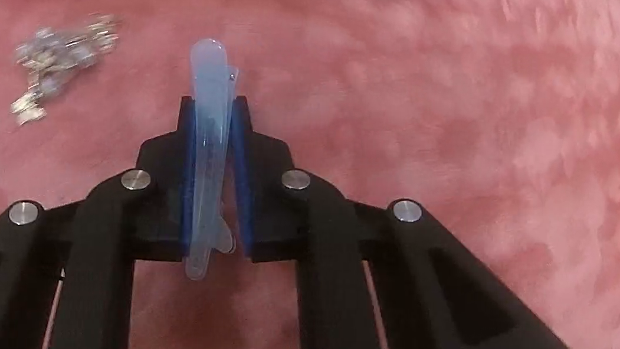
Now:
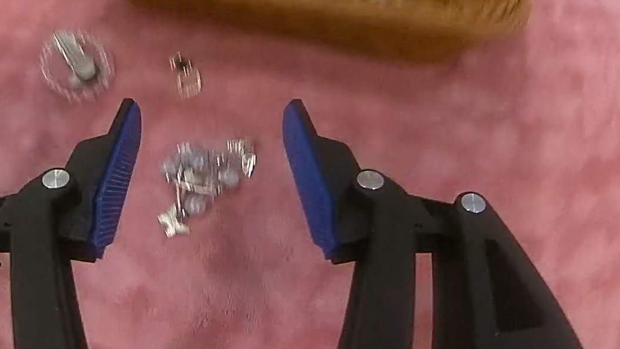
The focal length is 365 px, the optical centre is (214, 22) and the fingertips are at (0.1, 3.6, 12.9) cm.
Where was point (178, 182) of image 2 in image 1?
[32, 65]
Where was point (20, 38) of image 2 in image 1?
out of view
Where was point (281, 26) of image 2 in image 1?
out of view
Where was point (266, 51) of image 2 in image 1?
out of view
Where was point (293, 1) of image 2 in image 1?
out of view
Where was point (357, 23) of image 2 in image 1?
out of view
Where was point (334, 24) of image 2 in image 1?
out of view
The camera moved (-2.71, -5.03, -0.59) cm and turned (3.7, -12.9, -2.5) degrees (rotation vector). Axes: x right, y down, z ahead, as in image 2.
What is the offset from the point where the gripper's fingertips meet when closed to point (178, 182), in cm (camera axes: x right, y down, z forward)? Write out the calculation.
Match in image 1: (32, 65)
Lens distortion: too large to triangulate
Estimated depth ≈ 16.2 cm
Right of the camera ≈ -1.7 cm
Down from the camera ≈ 7.7 cm
Offset = (right, down, depth) - fingertips = (-1.7, 7.7, 16.2) - (0.1, 3.6, 12.9) = (-1.8, 4.1, 3.3) cm
Between the fingers? no
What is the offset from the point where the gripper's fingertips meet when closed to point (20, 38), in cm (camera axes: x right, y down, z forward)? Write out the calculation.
Match in image 1: out of view, so can't triangulate
Estimated depth ≈ 25.7 cm
Right of the camera ≈ -15.2 cm
Down from the camera ≈ 1.3 cm
Offset = (right, down, depth) - fingertips = (-15.2, 1.3, 25.7) - (0.1, 3.6, 12.9) = (-15.3, -2.3, 12.8) cm
Between the fingers? no
